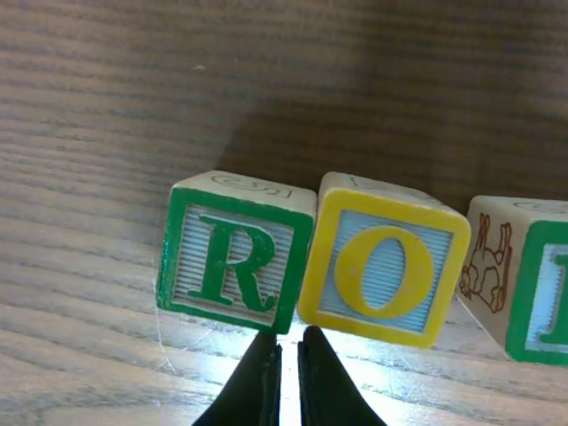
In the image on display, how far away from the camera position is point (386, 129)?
0.100 metres

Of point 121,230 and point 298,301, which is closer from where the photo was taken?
point 298,301

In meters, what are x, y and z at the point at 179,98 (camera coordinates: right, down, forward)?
(-0.028, -0.031, 0.103)

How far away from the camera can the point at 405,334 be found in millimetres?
81

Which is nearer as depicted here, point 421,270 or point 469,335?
point 421,270

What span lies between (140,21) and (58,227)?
0.063 metres

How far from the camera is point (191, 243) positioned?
7.9 cm

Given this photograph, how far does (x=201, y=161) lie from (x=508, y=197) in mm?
83

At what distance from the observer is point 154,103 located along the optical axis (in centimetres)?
10.4

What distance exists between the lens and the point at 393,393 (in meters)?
0.116

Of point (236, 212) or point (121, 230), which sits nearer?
point (236, 212)

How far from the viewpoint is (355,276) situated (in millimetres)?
78

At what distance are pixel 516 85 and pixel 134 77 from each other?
0.325 feet

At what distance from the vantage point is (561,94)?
0.095 meters

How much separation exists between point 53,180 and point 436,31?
0.365 feet

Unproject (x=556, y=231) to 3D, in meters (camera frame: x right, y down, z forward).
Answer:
(0.052, 0.004, 0.073)

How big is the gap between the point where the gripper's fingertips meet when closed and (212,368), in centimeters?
3.6

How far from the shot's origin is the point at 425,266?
77mm

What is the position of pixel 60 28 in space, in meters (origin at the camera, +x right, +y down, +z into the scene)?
(-0.059, -0.049, 0.102)

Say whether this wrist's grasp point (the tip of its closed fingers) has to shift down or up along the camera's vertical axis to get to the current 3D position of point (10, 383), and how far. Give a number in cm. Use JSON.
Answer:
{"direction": "down", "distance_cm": 2.3}

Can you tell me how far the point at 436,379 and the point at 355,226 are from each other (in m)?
0.068

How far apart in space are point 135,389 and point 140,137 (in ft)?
0.263

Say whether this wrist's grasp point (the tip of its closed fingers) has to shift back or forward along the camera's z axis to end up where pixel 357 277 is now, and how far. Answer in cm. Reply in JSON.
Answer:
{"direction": "back", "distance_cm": 1.7}

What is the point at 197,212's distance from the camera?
0.078 m

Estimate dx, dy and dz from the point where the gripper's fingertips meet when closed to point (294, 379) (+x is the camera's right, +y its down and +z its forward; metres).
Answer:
(0.004, 0.017, 0.022)
